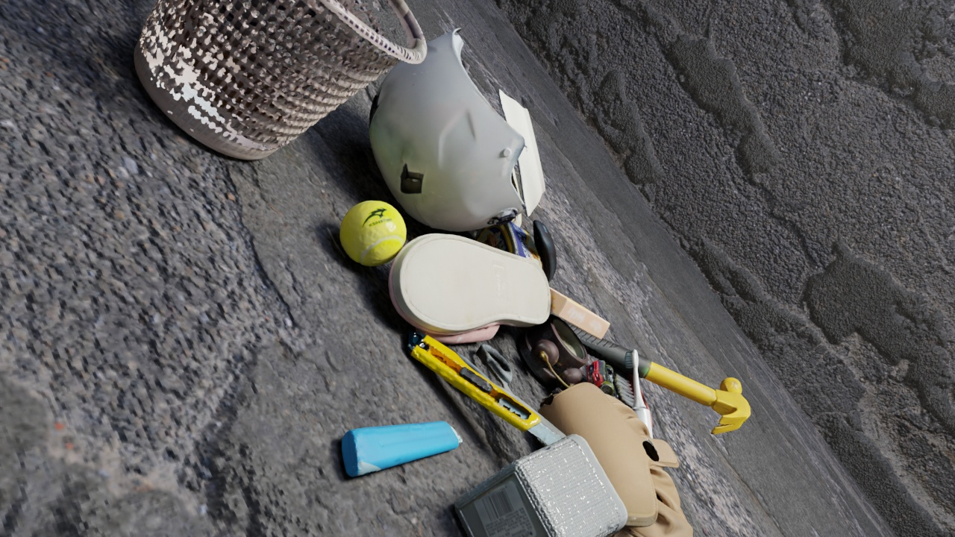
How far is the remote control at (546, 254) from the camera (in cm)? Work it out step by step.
Edges: (533, 220), (553, 277)
Physical size across the line of sight: about 8.3 cm
Size in the image = sqrt((553 - 533)^2 + (277 - 220)^2) = 60 px
Focal length: about 680 px
Depth = focal length * physical size / size in the image = 680 * 8.3 / 60 = 94.1 cm
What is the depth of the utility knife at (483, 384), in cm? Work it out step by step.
Edges: (408, 336), (555, 442)
Physical size across the line of sight: about 17.2 cm
Size in the image = sqrt((555 - 408)^2 + (442 - 336)^2) = 181 px
Depth = focal length * physical size / size in the image = 680 * 17.2 / 181 = 64.6 cm
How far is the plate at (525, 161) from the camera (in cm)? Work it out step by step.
Edges: (502, 90), (530, 215)
Physical size across the line of sight: about 16.8 cm
Size in the image = sqrt((530 - 502)^2 + (215 - 90)^2) = 128 px
Depth = focal length * physical size / size in the image = 680 * 16.8 / 128 = 89.2 cm
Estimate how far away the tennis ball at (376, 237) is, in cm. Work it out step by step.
Edges: (339, 233), (406, 233)
Physical size across the line of sight: about 6.7 cm
Size in the image = 406 - 339 = 67 px
Depth = focal length * physical size / size in the image = 680 * 6.7 / 67 = 68.0 cm
